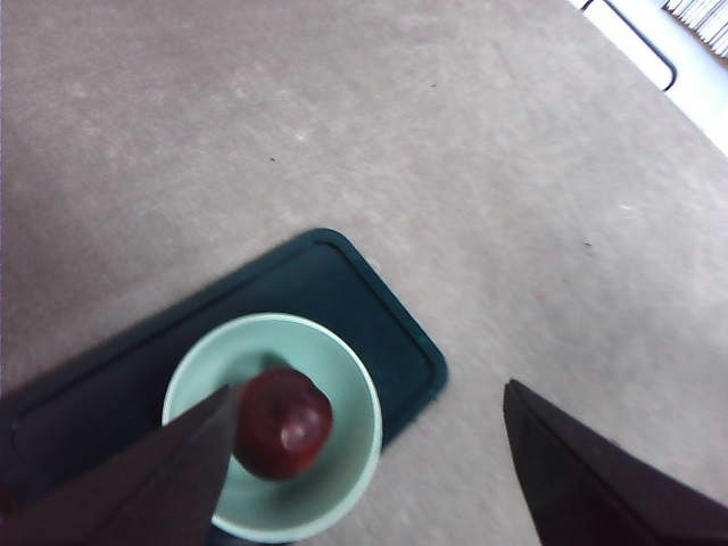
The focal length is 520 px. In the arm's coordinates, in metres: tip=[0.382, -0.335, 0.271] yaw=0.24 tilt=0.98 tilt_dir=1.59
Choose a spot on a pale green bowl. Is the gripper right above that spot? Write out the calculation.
Pale green bowl: pixel (258, 511)
Going straight down, the gripper lands at: (265, 519)
Gap right in the image ≈ -0.002 m
Gap up in the image ≈ 0.006 m
Image right, in the arm's axes = (cos(yaw), sin(yaw)) = (cos(0.24), sin(0.24)) = (0.971, 0.238)
Image up, in the arm's axes = (-sin(yaw), cos(yaw)) = (-0.238, 0.971)
Move = gap right × image right + gap up × image up = -0.002 × (0.971, 0.238) + 0.006 × (-0.238, 0.971) = (-0.003, 0.005) m
Goal = tip + move = (0.382, -0.335) + (-0.003, 0.005) = (0.379, -0.330) m
Length of the move = √((-0.003)² + 0.005²) = 0.006 m
Lined up (within 0.02 m)? 0.006 < 0.02, so yes
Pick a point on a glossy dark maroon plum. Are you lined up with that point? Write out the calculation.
Glossy dark maroon plum: pixel (284, 414)
Going straight down, the gripper lands at: (265, 519)
Gap right in the image ≈ 0.003 m
Gap up in the image ≈ 0.051 m
Image right, in the arm's axes = (cos(yaw), sin(yaw)) = (cos(0.24), sin(0.24)) = (0.971, 0.238)
Image up, in the arm's axes = (-sin(yaw), cos(yaw)) = (-0.238, 0.971)
Move = gap right × image right + gap up × image up = 0.003 × (0.971, 0.238) + 0.051 × (-0.238, 0.971) = (-0.009, 0.050) m
Goal = tip + move = (0.382, -0.335) + (-0.009, 0.050) = (0.373, -0.285) m
Length of the move = √((-0.009)² + 0.050²) = 0.051 m
Lined up (within 0.02 m)? 0.051 ≥ 0.02, so no
